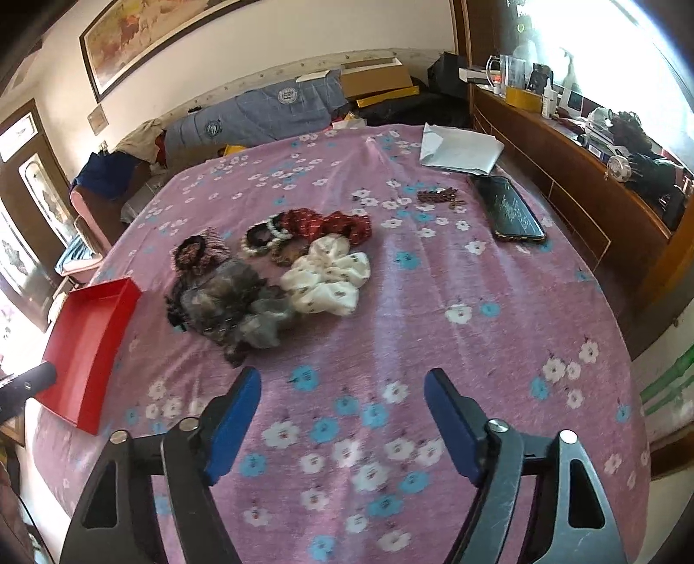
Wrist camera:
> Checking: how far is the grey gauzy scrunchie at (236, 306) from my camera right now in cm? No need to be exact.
approximately 22 centimeters
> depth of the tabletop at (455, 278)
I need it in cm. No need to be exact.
approximately 25 centimeters
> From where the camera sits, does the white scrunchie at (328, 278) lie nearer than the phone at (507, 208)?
yes
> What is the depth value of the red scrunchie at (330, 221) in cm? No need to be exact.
approximately 26 centimeters
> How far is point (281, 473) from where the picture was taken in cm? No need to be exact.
approximately 17 centimeters
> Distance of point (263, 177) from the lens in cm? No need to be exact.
approximately 48 centimeters
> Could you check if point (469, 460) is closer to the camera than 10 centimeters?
yes
